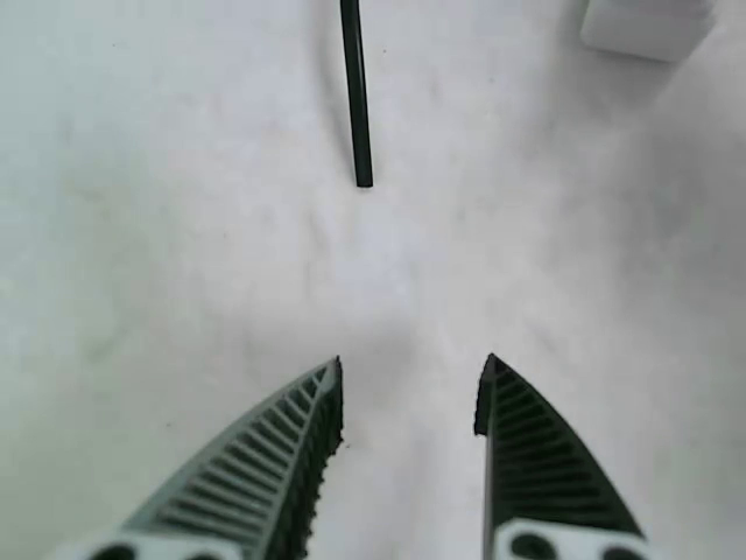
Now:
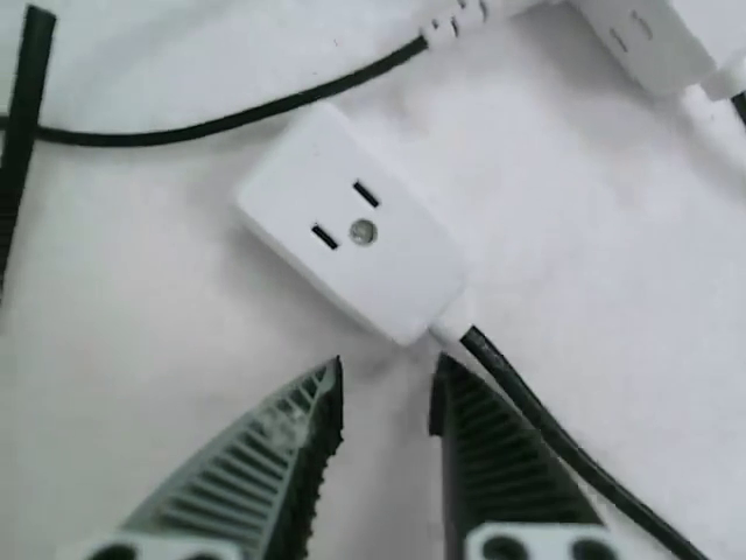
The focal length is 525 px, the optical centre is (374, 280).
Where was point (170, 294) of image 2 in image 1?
out of view
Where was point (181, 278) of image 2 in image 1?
out of view
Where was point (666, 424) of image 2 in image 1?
out of view
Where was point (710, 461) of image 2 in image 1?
out of view
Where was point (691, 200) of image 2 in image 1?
out of view
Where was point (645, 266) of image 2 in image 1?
out of view
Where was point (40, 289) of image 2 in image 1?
out of view
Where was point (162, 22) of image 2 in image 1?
out of view
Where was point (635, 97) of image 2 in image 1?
out of view
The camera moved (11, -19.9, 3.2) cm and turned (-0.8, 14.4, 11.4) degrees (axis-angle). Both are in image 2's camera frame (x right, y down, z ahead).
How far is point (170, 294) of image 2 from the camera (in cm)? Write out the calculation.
In image 1: out of view, so can't triangulate
Estimated depth ~ 12.9 cm
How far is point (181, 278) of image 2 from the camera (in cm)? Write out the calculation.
In image 1: out of view, so can't triangulate
Estimated depth ~ 13.0 cm
